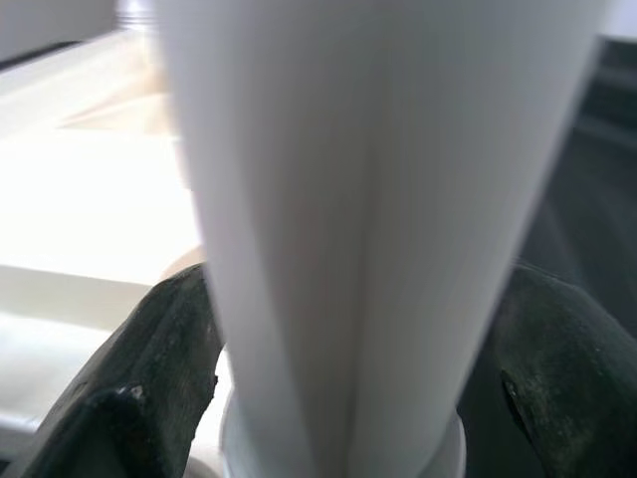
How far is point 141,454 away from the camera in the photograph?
2.40 inches

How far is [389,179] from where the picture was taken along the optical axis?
50 millimetres

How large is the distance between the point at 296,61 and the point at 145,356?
48 mm

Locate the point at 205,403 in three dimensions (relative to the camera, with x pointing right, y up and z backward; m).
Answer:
(-0.021, -0.032, -0.075)

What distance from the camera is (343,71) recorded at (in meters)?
0.049

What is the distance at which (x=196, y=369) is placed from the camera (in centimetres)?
7.1

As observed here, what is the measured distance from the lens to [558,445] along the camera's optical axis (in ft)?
0.218

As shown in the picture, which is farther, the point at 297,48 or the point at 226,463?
the point at 226,463

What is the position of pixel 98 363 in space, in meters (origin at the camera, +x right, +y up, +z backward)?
(-0.034, -0.020, -0.063)

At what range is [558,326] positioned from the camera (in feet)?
0.217

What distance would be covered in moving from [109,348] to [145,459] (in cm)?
1.9

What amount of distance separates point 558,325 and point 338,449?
41 mm

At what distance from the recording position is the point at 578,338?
64mm

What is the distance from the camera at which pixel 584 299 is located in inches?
2.66

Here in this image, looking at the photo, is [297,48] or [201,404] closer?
[297,48]

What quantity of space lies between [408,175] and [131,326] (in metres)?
0.052

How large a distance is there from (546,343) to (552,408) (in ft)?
0.036

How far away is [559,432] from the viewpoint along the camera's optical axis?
6.7 centimetres

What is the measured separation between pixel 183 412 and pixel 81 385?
0.017 m

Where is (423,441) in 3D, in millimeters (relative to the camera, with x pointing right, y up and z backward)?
(18, -35, -68)
